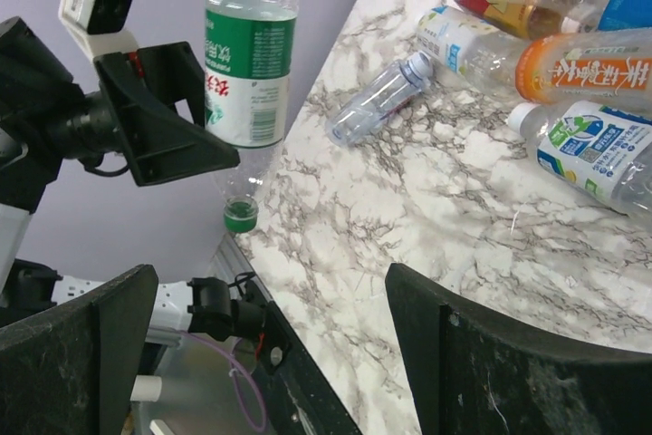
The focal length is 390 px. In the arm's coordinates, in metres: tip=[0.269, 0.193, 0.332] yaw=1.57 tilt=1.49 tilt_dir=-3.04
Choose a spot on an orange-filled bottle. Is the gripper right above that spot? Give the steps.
Orange-filled bottle: at (602, 67)
Where the gripper would land: (584, 370)
Offset right in the image ~ 0.115 m
Offset up in the image ~ 0.198 m
Image right, in the arm's axes = (cos(yaw), sin(yaw)) = (cos(1.57), sin(1.57)) = (0.001, 1.000)
Image up, in the arm's axes = (-sin(yaw), cos(yaw)) = (-1.000, 0.001)
Move = offset right * image right + offset up * image up = 0.115 * (0.001, 1.000) + 0.198 * (-1.000, 0.001) = (-0.198, 0.115) m
Target = tip + move = (0.269, 0.193) + (-0.198, 0.115) = (0.071, 0.308) m
Distance to move = sqrt((-0.198)**2 + 0.115**2) = 0.229 m
Lined up (within 0.02 m)? 0.229 >= 0.02, so no
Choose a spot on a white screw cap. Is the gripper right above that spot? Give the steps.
White screw cap: at (525, 108)
Where the gripper would land: (584, 370)
Offset right in the image ~ 0.052 m (measured parallel to the ground, though from here the point appears left of the landing spot)
Offset up in the image ~ 0.228 m
Image right, in the arm's axes = (cos(yaw), sin(yaw)) = (cos(1.57), sin(1.57)) = (0.001, 1.000)
Image up, in the arm's axes = (-sin(yaw), cos(yaw)) = (-1.000, 0.001)
Move = offset right * image right + offset up * image up = 0.052 * (0.001, 1.000) + 0.228 * (-1.000, 0.001) = (-0.228, 0.052) m
Target = tip + move = (0.269, 0.193) + (-0.228, 0.052) = (0.041, 0.245) m
Distance to move = sqrt((-0.228)**2 + 0.052**2) = 0.234 m
Lined up (within 0.02 m)? 0.234 >= 0.02, so no
